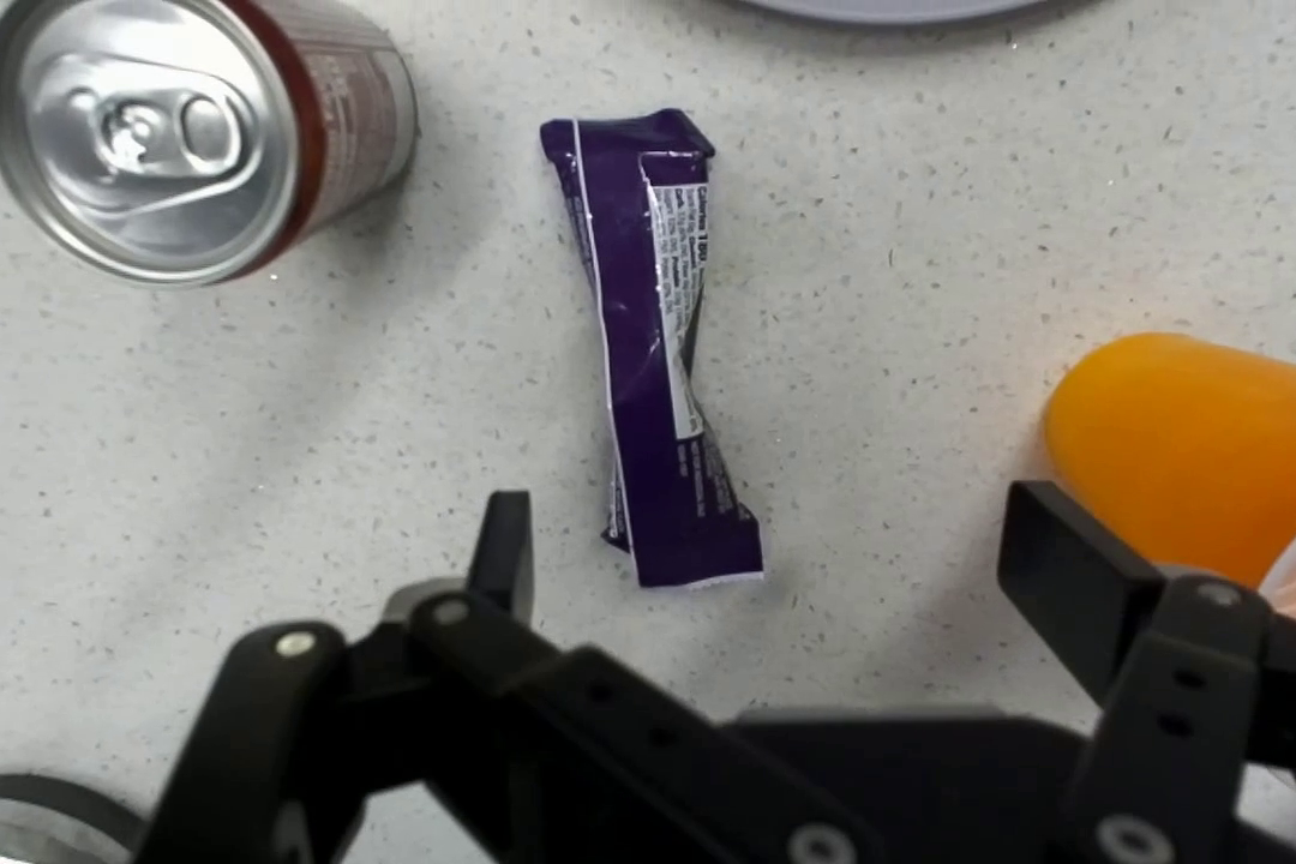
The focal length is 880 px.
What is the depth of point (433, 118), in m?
0.248
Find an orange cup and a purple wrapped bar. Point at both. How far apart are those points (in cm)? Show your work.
Orange cup: pixel (1197, 444), depth ≈ 20.7 cm
Purple wrapped bar: pixel (655, 347), depth ≈ 23.9 cm
Offset across the image ≈ 12.9 cm
Depth offset = 23.9 - 20.7 = 3.2 cm
Total distance = sqrt(offset across the image^2 + depth offset^2) = sqrt(12.9^2 + 3.2^2) = 13.3 cm
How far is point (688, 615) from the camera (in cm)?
31.1
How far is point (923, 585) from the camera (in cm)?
30.6
